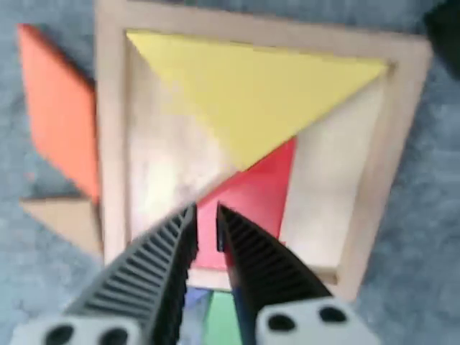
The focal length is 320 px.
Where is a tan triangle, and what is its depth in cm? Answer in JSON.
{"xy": [68, 220], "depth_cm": 14.7}
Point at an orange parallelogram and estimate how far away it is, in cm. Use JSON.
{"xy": [61, 114], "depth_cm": 13.0}
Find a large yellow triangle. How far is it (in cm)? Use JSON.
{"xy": [251, 93], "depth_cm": 12.4}
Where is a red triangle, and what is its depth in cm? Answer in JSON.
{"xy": [251, 205], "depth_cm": 14.3}
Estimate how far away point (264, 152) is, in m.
0.132
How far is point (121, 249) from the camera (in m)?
0.159
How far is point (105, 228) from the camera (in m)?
0.153
